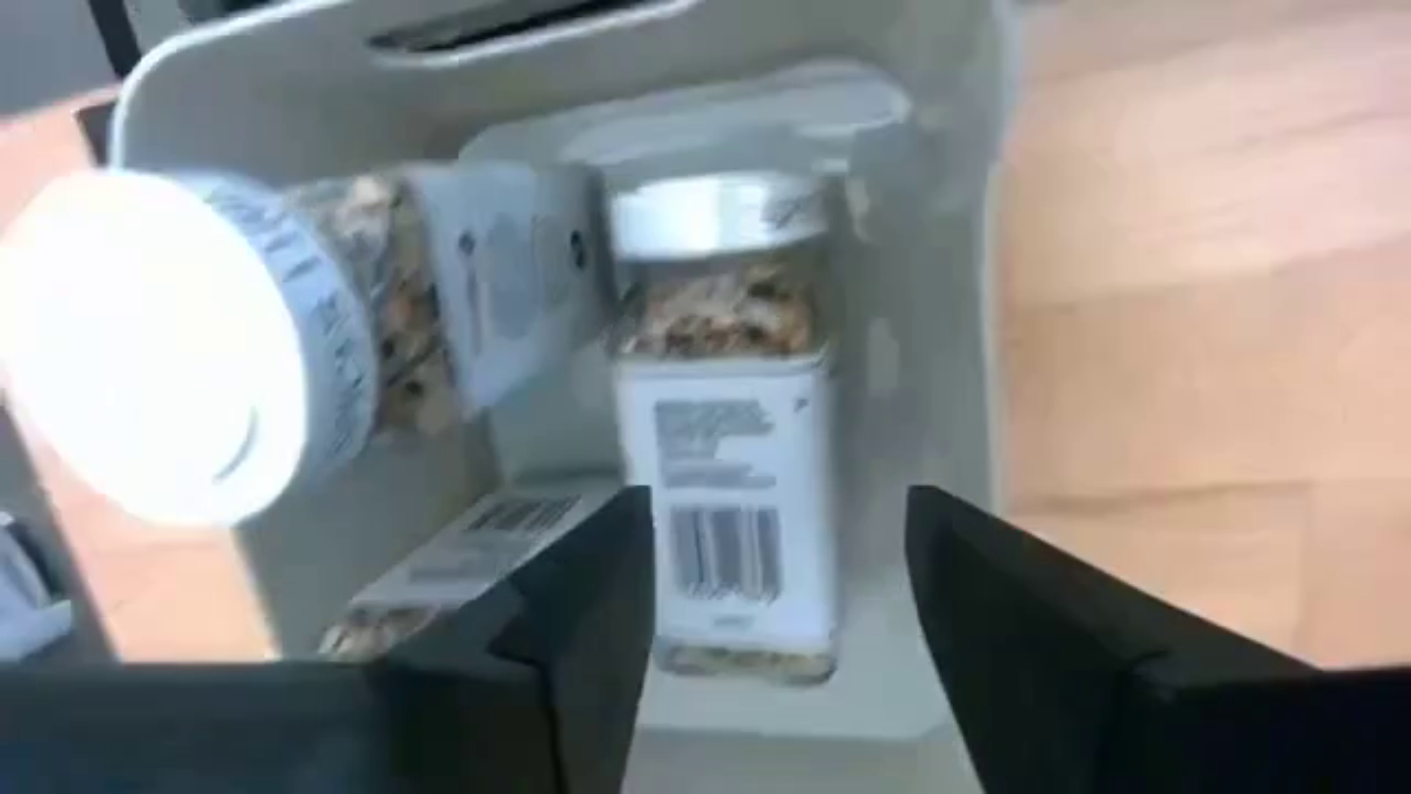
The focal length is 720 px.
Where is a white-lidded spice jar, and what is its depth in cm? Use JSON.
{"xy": [722, 340], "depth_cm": 13.1}
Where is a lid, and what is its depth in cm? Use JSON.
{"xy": [188, 334], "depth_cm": 8.1}
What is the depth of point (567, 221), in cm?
15.6
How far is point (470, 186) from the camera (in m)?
0.121
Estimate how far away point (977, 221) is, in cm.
15.6
